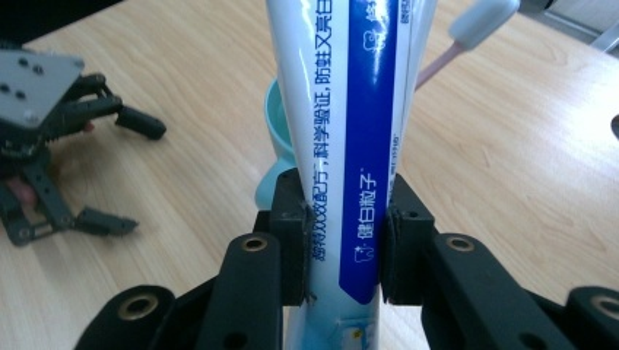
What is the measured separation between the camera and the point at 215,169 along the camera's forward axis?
289 mm

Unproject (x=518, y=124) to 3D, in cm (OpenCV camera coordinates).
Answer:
(20.0, -4.8, 30.0)

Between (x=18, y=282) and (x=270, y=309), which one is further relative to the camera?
(x=18, y=282)

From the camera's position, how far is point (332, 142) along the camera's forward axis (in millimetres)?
73

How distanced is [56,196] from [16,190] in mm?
21

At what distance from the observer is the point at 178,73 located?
0.354 m

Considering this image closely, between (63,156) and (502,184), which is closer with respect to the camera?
(502,184)

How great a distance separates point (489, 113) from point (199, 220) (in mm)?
289

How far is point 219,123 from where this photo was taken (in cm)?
31.6

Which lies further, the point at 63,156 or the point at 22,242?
the point at 63,156

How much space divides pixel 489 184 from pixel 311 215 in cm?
24.5

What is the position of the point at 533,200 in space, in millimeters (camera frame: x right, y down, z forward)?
(186, 22, 261)

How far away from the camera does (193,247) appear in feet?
0.834

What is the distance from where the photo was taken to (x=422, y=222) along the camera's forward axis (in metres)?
0.073

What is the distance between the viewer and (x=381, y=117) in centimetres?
7.2

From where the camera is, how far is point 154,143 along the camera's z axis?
1.007ft

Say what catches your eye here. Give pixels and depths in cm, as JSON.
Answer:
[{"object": "white-and-blue plastic toothpaste tube", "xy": [351, 131], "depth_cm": 7.2}]

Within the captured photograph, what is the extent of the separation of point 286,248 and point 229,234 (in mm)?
195
